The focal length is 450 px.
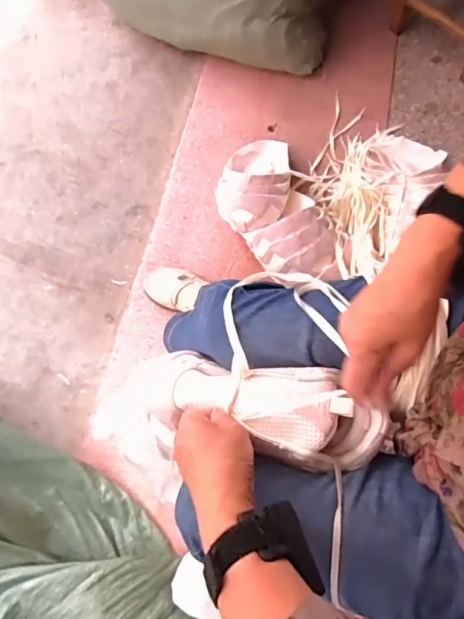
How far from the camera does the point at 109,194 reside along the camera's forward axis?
1.13 metres

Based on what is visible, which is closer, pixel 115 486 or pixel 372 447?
pixel 372 447

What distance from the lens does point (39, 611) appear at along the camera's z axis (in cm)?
80.6

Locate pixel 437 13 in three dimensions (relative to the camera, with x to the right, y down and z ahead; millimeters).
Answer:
(510, -734, 980)

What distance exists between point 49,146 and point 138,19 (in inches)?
15.93

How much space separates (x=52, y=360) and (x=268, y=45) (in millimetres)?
874

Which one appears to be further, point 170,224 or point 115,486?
point 170,224

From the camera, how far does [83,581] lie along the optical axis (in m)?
0.78

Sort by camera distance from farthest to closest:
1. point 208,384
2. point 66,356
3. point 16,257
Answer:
point 16,257
point 66,356
point 208,384

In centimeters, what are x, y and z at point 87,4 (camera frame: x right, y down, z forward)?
(-44.5, -94.4, 134.3)

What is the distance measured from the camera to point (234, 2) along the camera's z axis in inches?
38.41

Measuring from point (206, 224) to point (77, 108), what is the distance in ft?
1.78

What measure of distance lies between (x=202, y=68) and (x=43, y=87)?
458 millimetres

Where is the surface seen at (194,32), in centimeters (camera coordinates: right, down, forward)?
(-9.3, -69.6, 106.8)

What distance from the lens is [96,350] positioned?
100.9 cm

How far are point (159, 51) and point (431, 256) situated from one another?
1226 millimetres

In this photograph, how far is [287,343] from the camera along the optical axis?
46.9 centimetres

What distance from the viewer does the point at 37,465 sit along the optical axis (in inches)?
34.10

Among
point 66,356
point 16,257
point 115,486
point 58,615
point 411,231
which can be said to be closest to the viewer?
point 411,231

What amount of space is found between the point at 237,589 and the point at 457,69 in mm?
1240

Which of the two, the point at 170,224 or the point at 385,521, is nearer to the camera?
the point at 385,521

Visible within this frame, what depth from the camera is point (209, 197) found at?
105.8 cm

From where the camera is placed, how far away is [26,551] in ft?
2.60
